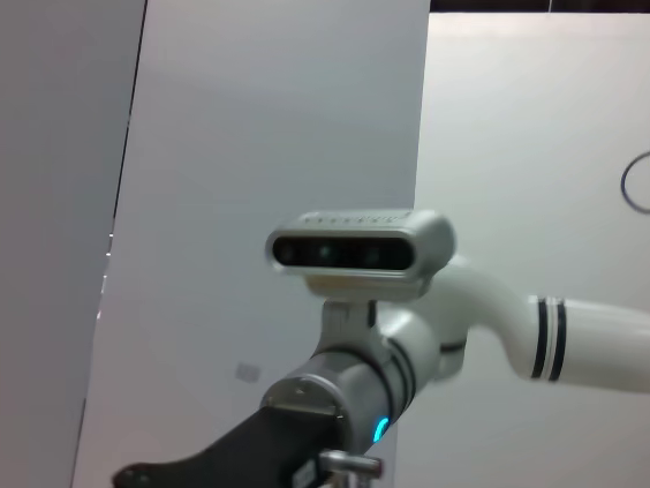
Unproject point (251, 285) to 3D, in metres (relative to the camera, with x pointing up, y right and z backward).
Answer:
(-0.055, -0.096, -0.921)

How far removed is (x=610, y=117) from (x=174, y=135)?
7.705ft

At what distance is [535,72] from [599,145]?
1.319 ft

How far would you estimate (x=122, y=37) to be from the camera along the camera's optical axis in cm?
92.5

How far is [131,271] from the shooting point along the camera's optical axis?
0.92 m

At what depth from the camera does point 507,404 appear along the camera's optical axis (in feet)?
8.24

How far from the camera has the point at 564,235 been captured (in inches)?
106.49

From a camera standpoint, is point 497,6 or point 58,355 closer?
point 58,355

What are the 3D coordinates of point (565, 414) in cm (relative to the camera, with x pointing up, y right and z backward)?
(-60.6, 85.0, -251.1)

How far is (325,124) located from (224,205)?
17.7 centimetres

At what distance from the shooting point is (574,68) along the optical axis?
2918 millimetres

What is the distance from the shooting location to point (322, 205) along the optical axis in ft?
3.08

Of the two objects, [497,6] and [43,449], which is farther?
[497,6]

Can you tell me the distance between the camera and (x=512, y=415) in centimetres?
250.2

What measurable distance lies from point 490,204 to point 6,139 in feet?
7.40

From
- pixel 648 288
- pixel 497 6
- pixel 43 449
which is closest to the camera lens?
pixel 43 449

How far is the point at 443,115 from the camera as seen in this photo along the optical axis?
2850 millimetres

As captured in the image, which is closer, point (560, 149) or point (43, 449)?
point (43, 449)

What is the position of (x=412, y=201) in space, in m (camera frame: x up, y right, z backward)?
(0.057, 0.117, -0.946)

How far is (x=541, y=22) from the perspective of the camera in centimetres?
299.6

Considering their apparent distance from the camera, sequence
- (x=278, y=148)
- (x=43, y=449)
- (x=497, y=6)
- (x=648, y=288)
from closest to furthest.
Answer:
(x=43, y=449) → (x=278, y=148) → (x=648, y=288) → (x=497, y=6)

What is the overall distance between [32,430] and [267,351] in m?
0.29

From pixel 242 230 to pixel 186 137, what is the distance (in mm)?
147
